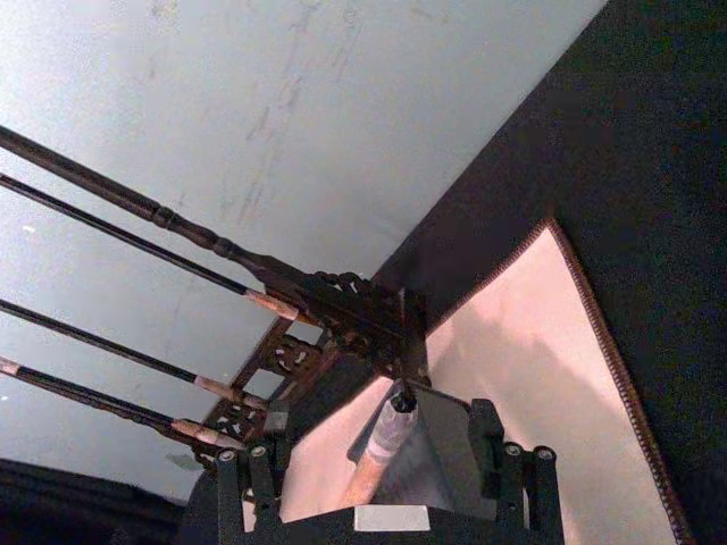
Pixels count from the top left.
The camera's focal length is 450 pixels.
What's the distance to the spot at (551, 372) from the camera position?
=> Roughly 21.8 centimetres.
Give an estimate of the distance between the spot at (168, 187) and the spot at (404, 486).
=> ~38.1 centimetres
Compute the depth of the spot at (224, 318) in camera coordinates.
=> Roughly 58.6 centimetres from the viewpoint.
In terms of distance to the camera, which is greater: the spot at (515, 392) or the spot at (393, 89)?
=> The spot at (393, 89) is deeper.
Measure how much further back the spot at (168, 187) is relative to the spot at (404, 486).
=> The gap is 25.4 centimetres.
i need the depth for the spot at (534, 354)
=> Approximately 23.3 centimetres.
